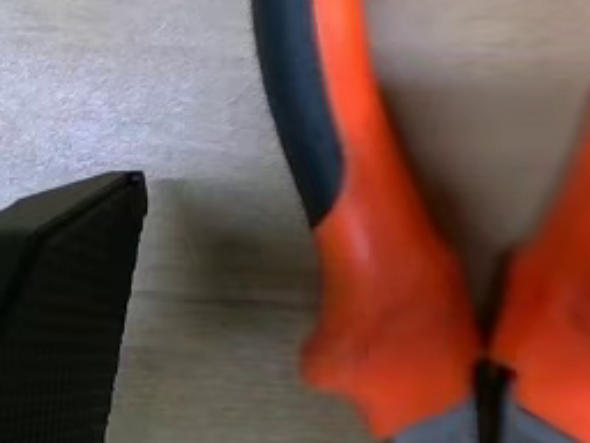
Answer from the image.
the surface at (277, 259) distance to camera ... 12 centimeters
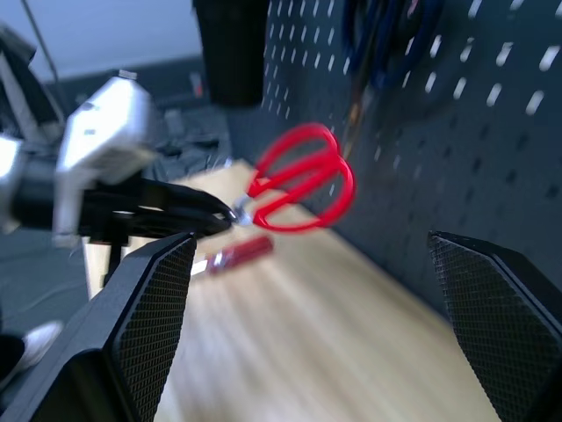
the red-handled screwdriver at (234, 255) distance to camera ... 41 centimeters
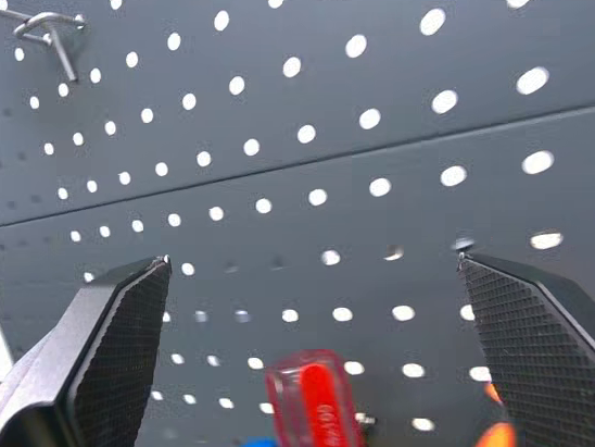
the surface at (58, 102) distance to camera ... 23 centimeters
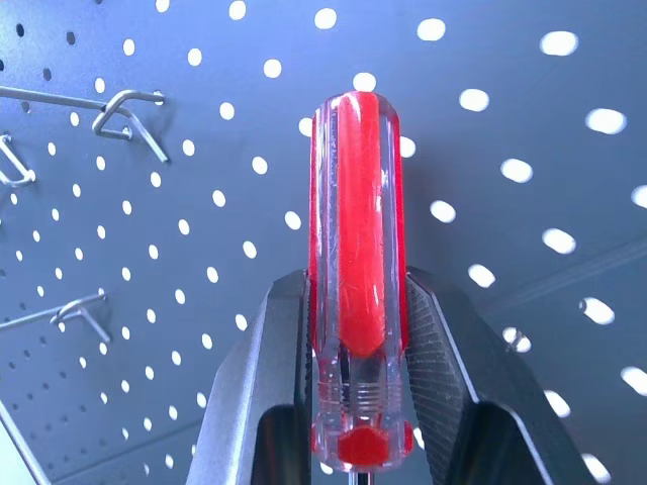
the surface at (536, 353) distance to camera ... 12 centimeters
